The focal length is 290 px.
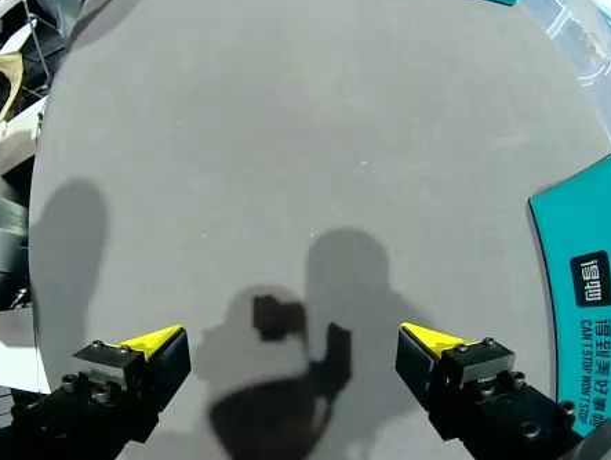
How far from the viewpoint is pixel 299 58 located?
30.5 centimetres

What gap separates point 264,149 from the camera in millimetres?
278

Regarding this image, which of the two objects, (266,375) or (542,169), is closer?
(266,375)

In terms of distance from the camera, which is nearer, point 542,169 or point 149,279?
point 149,279

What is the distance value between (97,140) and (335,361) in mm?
361

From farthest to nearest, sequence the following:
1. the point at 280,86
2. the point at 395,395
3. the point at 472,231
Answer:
the point at 280,86 > the point at 472,231 > the point at 395,395

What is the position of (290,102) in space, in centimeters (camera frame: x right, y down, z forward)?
(-1.5, -13.5, 29.0)

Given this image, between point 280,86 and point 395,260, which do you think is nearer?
point 395,260

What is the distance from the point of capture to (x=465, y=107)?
29.7 cm

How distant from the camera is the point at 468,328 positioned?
0.24m

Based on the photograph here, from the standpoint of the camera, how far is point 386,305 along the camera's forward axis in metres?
0.25

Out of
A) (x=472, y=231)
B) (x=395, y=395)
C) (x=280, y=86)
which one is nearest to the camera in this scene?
(x=395, y=395)

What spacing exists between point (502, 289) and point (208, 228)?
0.30 metres

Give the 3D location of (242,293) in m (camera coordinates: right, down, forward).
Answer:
(-0.055, 0.056, 0.248)

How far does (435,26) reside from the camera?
329mm

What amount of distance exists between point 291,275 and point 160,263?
125mm

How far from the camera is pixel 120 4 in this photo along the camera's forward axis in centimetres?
34.3

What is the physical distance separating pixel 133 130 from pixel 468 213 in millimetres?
379

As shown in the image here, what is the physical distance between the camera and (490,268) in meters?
0.26

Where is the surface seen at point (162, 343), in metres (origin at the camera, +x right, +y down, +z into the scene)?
(-0.048, 0.038, 0.084)

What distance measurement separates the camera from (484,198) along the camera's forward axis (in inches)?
10.73

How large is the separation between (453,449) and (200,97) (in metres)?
0.48

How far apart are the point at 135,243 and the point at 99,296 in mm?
71
